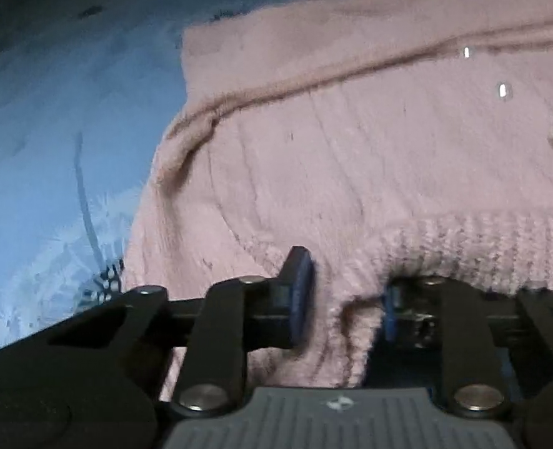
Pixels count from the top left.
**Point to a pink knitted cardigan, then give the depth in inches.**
column 405, row 132, 9.5 inches

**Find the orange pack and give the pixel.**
not visible

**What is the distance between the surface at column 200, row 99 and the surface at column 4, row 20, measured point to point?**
36.6 inches

